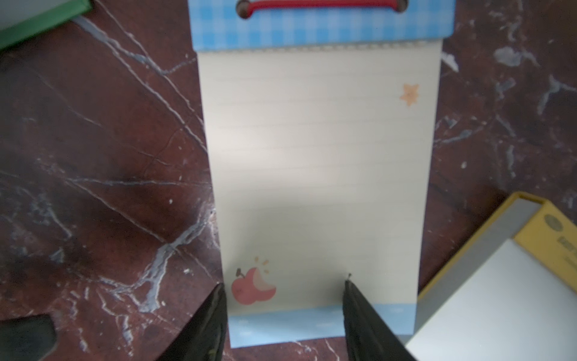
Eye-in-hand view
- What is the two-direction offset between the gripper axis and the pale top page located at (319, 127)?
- right by 14 mm, then up by 68 mm
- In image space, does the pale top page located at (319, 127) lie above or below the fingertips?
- above
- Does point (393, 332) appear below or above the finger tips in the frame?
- below
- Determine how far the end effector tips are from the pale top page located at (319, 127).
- 72 mm
